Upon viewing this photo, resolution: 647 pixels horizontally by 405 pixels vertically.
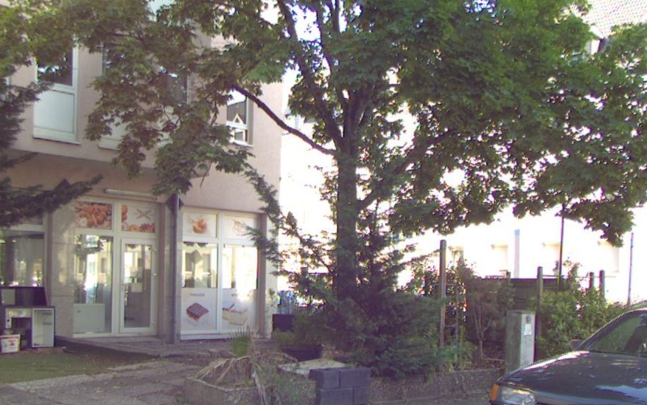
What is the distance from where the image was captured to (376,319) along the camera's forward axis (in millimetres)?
8725

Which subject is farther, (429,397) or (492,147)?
(492,147)

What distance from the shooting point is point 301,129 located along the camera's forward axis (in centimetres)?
1217

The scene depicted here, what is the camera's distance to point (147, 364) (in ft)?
33.6

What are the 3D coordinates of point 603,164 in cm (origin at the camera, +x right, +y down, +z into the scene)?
(393, -48, 1114)

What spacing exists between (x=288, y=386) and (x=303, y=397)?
317mm

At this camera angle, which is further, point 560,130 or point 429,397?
point 560,130

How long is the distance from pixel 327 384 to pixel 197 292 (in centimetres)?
968

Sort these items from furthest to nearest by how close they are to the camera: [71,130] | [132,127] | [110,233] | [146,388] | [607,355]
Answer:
[110,233], [71,130], [132,127], [146,388], [607,355]

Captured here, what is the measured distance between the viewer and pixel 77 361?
38.0ft

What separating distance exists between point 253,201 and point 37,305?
6590mm

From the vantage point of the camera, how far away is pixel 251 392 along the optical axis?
7.54 m

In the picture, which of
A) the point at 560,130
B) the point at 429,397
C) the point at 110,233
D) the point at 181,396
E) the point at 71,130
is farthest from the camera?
the point at 110,233

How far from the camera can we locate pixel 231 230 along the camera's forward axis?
1822 cm

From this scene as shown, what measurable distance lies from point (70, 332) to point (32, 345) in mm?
1510

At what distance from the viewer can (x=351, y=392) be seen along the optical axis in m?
8.36

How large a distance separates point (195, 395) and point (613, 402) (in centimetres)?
422

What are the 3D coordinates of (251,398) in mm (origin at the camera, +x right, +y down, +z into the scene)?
(-758, 1985, 7544)

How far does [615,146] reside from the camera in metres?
10.8

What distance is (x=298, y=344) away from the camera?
945 cm

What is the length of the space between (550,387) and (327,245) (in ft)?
11.9

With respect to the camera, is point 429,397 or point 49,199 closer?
point 429,397

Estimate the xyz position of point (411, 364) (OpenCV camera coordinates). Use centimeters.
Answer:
(103, 186, 879)
